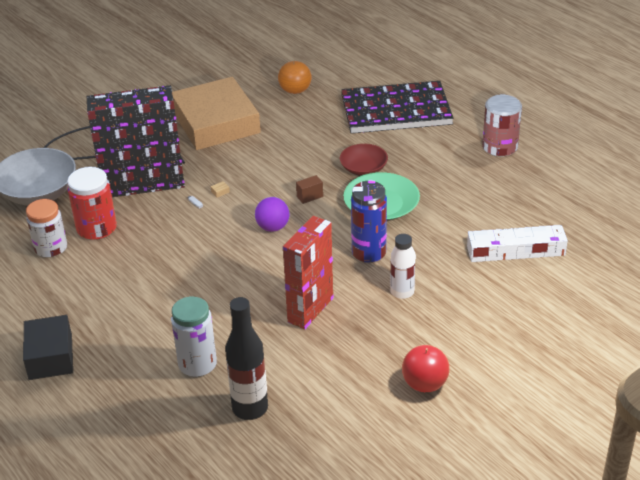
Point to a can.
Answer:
(501, 125)

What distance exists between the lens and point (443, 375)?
1.878m

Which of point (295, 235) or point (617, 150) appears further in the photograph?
point (617, 150)

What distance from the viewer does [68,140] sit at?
8.191ft

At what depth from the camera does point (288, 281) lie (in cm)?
198.0

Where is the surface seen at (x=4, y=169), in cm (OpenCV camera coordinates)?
(-64.1, -14.3, 235.6)

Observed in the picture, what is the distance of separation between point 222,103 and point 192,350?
0.756 meters

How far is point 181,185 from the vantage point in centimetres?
235.1

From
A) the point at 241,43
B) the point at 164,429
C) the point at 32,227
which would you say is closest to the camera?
the point at 164,429

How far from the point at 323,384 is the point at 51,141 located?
0.922m

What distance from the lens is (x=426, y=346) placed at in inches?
74.73

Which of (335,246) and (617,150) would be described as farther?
(617,150)

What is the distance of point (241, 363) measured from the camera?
1793mm

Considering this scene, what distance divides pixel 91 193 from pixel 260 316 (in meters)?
0.404

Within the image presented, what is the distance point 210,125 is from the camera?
95.78 inches

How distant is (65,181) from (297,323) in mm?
637

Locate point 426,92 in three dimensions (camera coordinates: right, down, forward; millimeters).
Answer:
(236, -327, 2570)

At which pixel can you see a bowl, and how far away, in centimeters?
[35, 175], 238.8 centimeters

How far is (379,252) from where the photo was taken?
214.8cm
